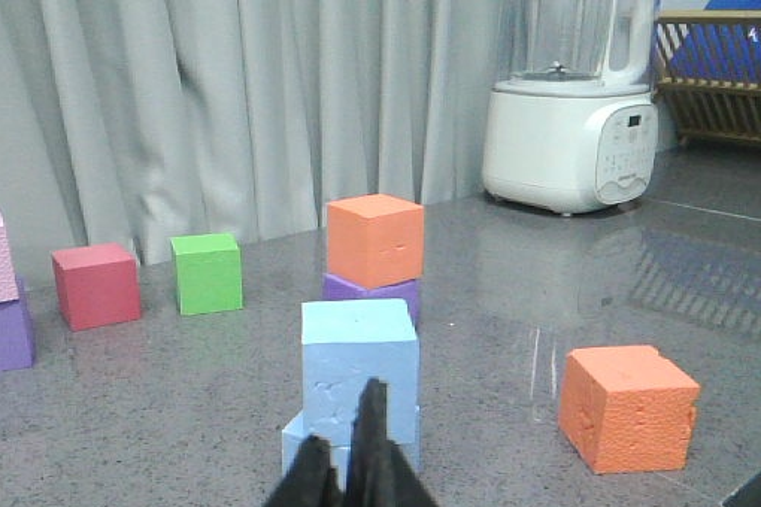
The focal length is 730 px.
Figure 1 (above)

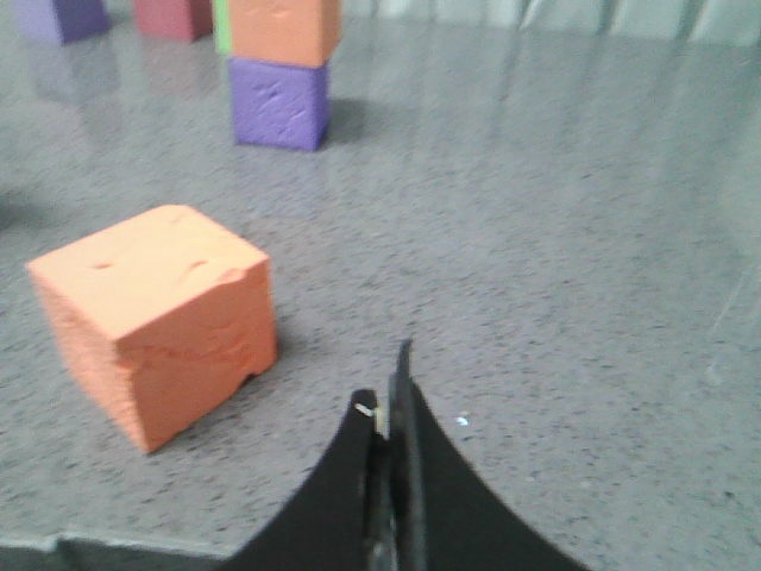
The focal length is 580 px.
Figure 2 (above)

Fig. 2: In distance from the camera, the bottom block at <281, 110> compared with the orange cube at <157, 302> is farther.
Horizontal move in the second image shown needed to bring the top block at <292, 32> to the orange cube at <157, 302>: left.
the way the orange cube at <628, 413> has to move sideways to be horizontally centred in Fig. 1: left.
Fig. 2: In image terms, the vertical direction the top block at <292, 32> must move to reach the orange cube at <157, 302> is down.
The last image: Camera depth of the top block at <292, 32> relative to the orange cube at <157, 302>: farther.
